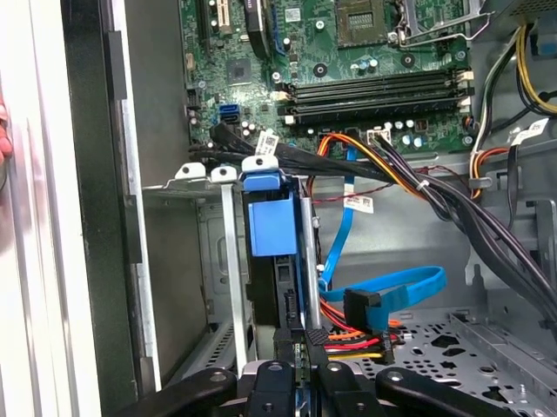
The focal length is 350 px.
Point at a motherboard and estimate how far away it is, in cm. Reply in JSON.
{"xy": [302, 69], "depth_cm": 30.2}
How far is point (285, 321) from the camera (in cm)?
17.0
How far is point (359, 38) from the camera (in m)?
0.296
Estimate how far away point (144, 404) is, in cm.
9.1
